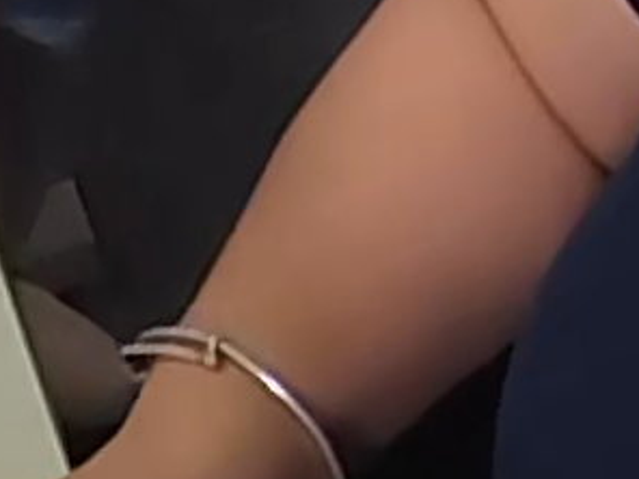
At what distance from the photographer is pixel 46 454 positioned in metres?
0.536

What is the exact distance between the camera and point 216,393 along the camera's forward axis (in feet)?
1.165

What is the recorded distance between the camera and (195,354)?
1.194 feet

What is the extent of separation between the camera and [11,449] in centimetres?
53.2

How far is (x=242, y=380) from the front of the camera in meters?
0.358

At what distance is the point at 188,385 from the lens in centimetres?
35.9

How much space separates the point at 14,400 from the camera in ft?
1.747

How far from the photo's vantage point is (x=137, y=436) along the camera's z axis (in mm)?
351

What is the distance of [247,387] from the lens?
14.05 inches
